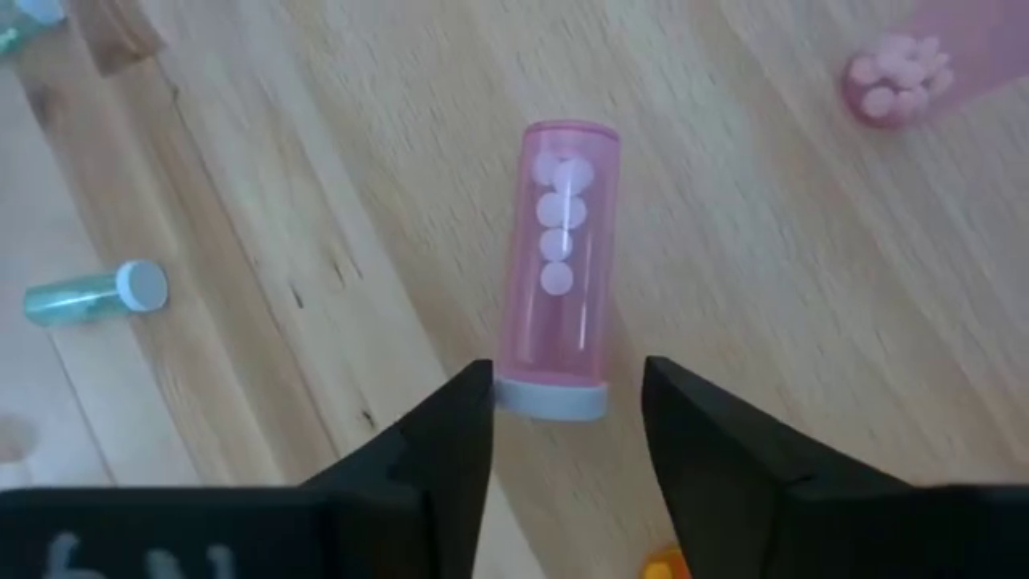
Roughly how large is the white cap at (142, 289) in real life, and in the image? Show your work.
Physical size ≈ 2.6 cm
Opposite edges: (142, 261), (142, 311)
Size in pixels = 311 − 261 = 50 px
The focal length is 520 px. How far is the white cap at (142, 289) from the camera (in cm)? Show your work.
Distance from the camera = focal length × physical size / size in pixels = 520 × 2.6 / 50 = 27.0 cm
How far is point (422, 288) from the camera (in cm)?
13.3
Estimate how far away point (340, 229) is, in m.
0.282
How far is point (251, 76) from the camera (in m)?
0.283
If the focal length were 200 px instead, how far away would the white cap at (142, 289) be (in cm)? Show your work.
Distance from the camera = focal length × physical size / size in pixels = 200 × 2.6 / 50 = 10.4 cm
